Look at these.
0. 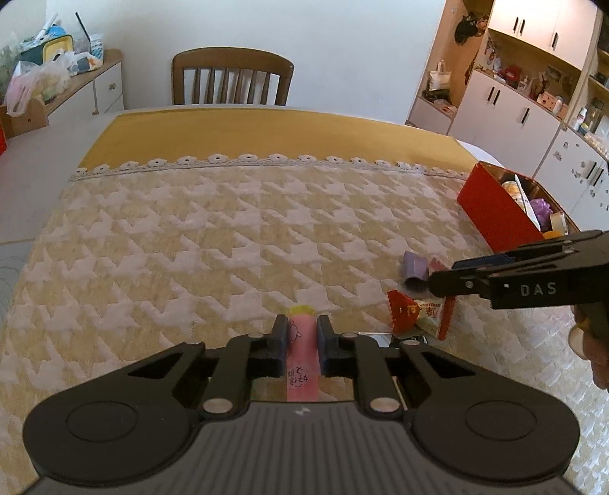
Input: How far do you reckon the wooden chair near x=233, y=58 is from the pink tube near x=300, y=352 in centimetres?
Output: 102.7
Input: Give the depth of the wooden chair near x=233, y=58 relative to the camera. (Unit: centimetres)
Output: 80.8
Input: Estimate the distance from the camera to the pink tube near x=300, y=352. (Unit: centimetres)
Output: 12.6
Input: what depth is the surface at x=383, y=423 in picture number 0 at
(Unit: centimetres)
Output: 5.3
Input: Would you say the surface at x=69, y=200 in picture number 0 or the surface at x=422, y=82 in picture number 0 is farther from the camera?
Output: surface at x=422, y=82 in picture number 0
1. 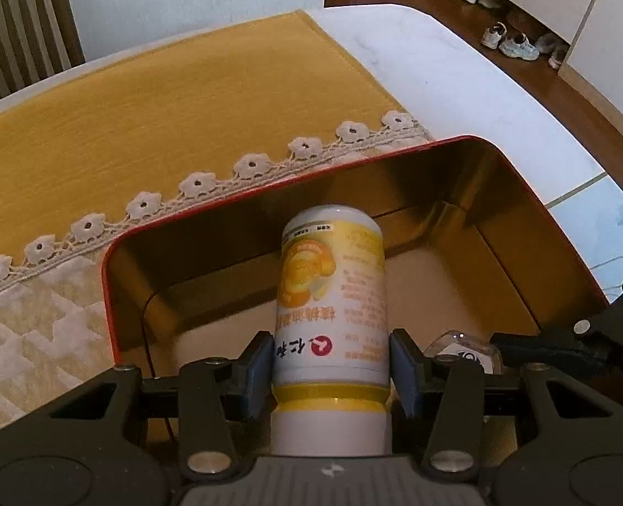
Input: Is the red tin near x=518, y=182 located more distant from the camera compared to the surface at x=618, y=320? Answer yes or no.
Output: Yes
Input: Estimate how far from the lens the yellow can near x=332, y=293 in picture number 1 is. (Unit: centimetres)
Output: 14.5
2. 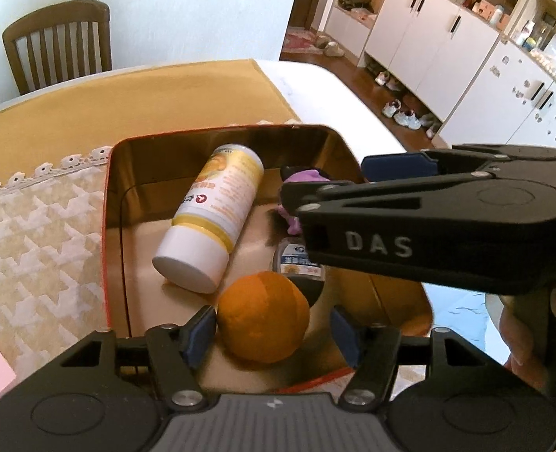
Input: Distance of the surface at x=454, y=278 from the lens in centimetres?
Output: 6.5
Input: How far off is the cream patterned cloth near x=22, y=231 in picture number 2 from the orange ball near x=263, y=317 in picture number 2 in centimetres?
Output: 22.9
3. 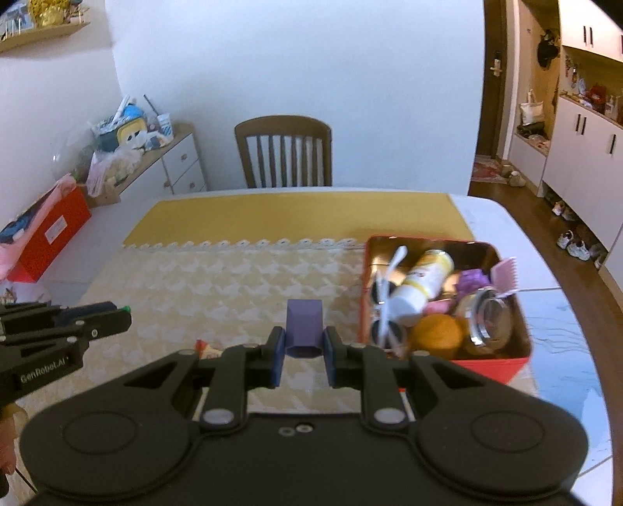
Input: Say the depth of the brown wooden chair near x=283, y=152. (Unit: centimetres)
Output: 117.1
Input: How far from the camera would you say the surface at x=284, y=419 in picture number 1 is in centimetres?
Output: 12.8
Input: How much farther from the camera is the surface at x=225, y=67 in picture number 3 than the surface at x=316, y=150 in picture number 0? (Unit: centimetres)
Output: 61.6
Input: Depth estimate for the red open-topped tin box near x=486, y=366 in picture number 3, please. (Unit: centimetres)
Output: 21.8
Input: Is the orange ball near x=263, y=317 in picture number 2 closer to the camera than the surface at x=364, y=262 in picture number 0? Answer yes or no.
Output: Yes
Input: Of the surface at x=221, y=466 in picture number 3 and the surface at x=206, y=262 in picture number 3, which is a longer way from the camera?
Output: surface at x=206, y=262 in picture number 3
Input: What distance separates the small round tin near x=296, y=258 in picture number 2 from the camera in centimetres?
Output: 20.4
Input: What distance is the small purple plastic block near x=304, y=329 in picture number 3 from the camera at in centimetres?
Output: 13.6
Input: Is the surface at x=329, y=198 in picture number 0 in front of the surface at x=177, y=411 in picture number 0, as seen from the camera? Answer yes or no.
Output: No
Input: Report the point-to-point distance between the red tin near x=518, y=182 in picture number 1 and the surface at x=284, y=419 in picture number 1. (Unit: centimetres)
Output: 14.3
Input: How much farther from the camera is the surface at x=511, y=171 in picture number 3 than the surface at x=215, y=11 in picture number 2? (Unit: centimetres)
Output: 128.6
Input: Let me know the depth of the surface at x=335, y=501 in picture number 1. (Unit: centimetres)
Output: 5.2
